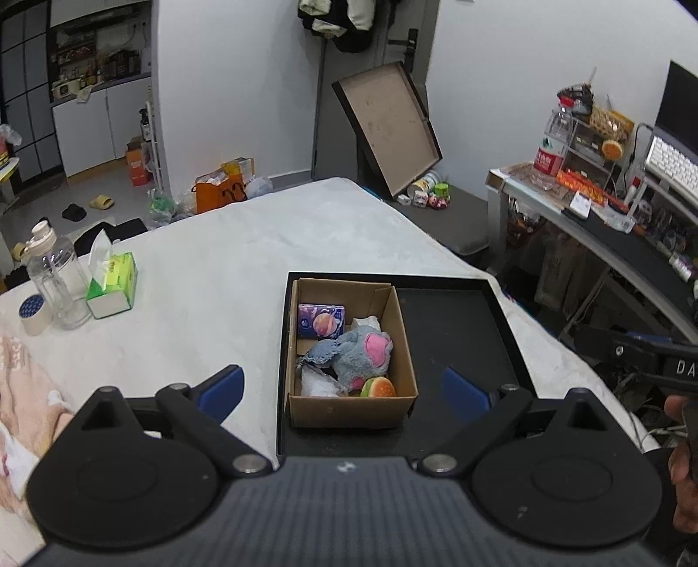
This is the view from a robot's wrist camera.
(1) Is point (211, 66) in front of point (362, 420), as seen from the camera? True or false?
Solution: False.
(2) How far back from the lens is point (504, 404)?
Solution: About 0.080 m.
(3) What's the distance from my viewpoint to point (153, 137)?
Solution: About 1.443 m.
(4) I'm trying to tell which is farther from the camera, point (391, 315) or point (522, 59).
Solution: Point (522, 59).
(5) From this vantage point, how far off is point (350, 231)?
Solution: About 0.805 m.
